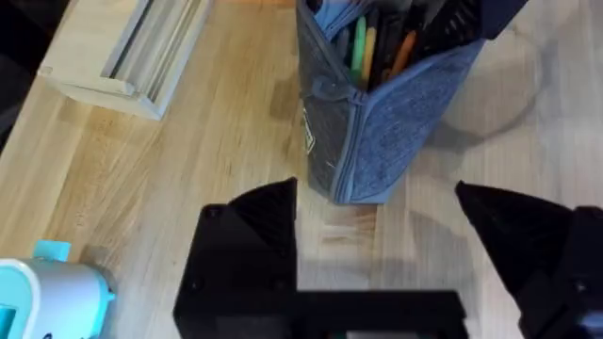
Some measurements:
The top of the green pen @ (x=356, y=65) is 0.04 m above the table.
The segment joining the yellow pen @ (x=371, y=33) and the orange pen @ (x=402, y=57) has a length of 0.04 m.
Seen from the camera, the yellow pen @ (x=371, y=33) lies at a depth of 0.33 m.
